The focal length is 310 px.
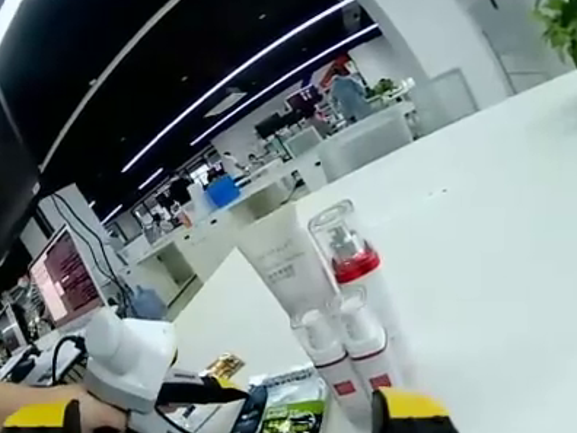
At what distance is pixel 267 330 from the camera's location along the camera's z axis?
0.456 m

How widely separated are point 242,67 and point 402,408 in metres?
4.749

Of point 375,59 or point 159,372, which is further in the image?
point 375,59

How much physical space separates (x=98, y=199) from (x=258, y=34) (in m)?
3.656

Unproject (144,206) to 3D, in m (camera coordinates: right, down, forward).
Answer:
(-2.252, -0.210, 4.497)

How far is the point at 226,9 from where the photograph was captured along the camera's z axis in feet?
9.076

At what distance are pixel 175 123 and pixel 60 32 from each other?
2.868 metres

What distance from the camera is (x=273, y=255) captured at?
0.786 feet

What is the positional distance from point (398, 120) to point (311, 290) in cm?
112.3

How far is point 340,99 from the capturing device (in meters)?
3.760

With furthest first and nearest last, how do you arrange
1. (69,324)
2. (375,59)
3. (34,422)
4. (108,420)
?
(375,59) > (69,324) > (108,420) > (34,422)

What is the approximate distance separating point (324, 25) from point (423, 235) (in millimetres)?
5136

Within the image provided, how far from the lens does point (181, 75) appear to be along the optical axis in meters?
3.533

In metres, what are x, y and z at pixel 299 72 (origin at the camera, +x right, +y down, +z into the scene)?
(0.303, -2.607, 5.131)

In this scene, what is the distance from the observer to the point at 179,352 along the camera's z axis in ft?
1.770

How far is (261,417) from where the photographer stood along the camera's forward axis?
273mm

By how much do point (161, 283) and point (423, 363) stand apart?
375.8cm

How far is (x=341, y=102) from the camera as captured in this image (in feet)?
12.338

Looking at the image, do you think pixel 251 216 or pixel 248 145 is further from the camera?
pixel 248 145

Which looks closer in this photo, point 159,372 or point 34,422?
point 34,422

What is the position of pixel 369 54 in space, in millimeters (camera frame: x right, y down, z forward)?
(1578, -2929, 4884)

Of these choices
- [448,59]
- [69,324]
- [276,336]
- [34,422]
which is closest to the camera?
[34,422]

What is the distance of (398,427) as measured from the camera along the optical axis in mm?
72
